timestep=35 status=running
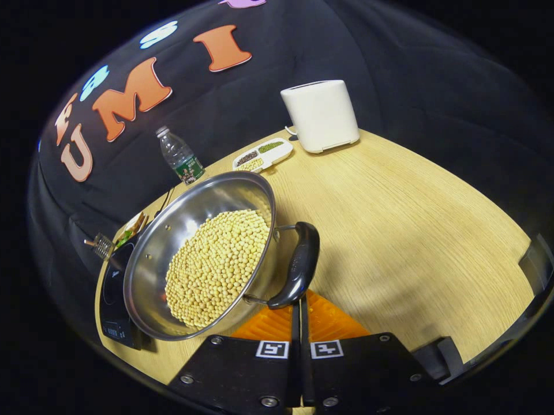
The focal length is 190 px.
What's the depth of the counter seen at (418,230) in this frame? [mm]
141 millimeters
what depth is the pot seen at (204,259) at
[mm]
227 millimeters
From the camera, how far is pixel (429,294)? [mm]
94 millimeters
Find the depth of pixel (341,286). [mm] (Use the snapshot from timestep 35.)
140 millimeters
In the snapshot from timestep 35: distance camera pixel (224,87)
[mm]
479 millimeters
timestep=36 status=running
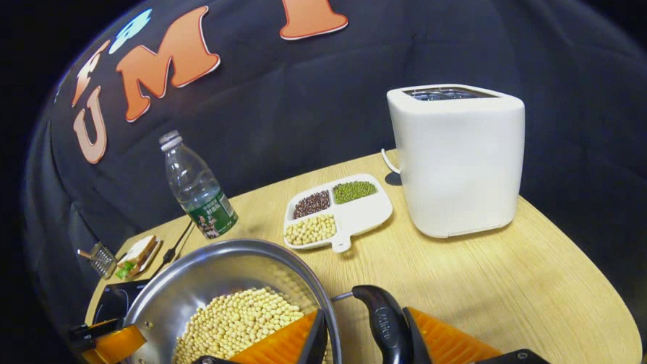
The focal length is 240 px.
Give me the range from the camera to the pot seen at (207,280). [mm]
219 millimeters
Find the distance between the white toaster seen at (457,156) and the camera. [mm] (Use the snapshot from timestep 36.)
157 millimeters
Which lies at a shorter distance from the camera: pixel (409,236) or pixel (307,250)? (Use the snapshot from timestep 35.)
pixel (307,250)
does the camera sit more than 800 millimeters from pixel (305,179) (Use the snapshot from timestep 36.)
no
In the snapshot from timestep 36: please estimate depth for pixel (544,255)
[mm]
128 millimeters
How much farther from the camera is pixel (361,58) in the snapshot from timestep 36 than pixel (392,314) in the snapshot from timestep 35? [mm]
346 millimeters
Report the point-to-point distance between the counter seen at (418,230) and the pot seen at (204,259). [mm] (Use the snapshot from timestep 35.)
258 millimeters
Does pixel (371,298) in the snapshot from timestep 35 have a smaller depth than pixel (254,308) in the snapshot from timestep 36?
yes
